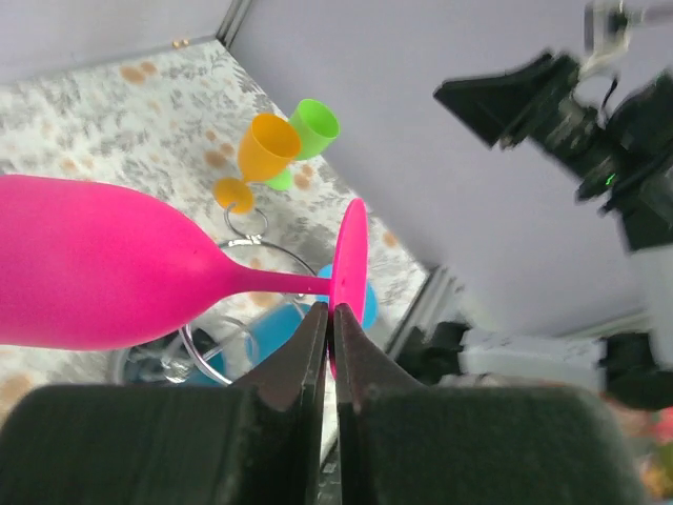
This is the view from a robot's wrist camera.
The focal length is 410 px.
Operator: Please report the distance between the lens and the surface at (159, 352). (in centimeters)
Robot: 52.1 cm
Operator: distance from camera to the surface at (639, 407)? (in centimeters)
Robot: 53.1 cm
Operator: Measure how far the surface at (567, 155) and the surface at (597, 89) are from each other. (in centimeters)
Robot: 35.4 cm
Operator: Estimate the distance that separates the surface at (247, 206) and the surface at (249, 332). (in centimeters)
Robot: 31.1 cm
Operator: Which one is more in the foreground, the surface at (651, 173) or the surface at (249, 332)?
Robot: the surface at (651, 173)
Operator: How far is the surface at (247, 206) from me, looking through this camera? (in centimeters)
Robot: 73.2 cm
